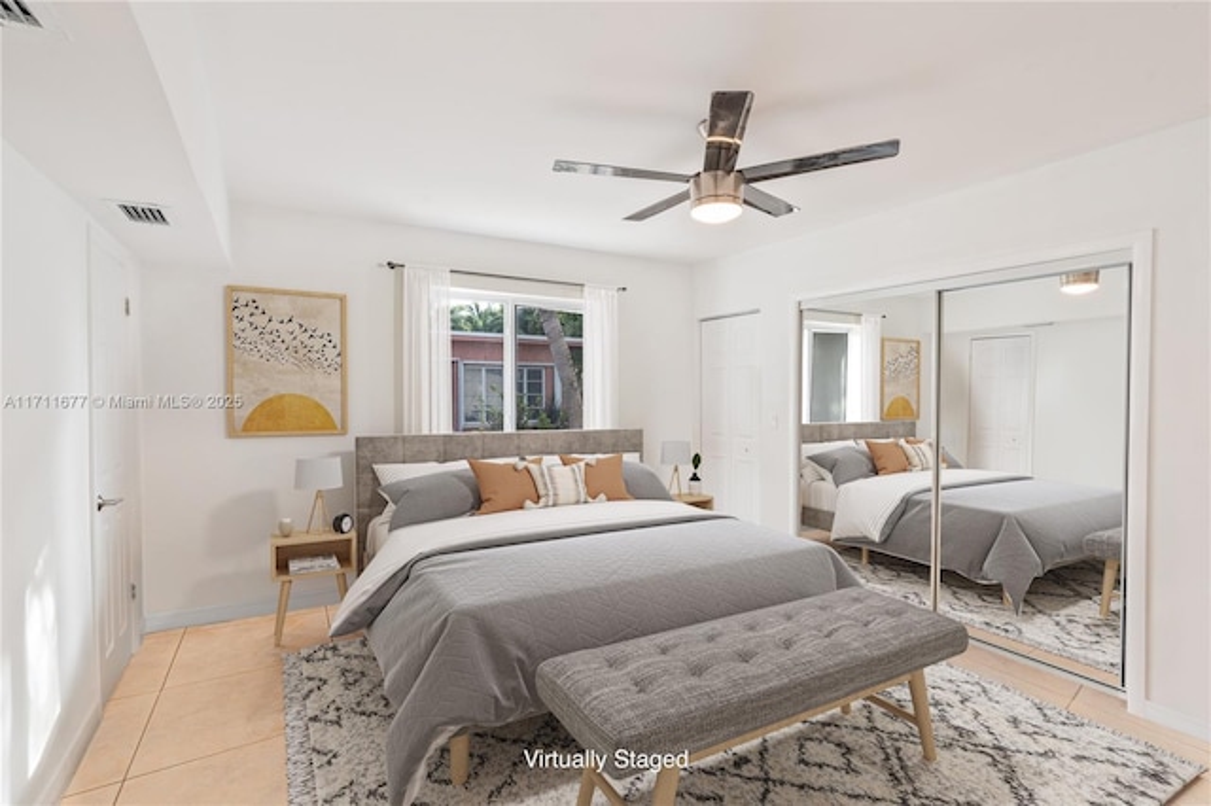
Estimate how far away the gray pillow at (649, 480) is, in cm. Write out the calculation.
Opposite edges: (623, 462), (672, 499)
Real span ≈ 41.7 cm
Span in the image = sqrt((672 - 623)^2 + (499 - 462)^2) = 61 px
Focal length ≈ 590 px
Depth = focal length * real span / span in the image = 590 * 41.7 / 61 = 403.3 cm
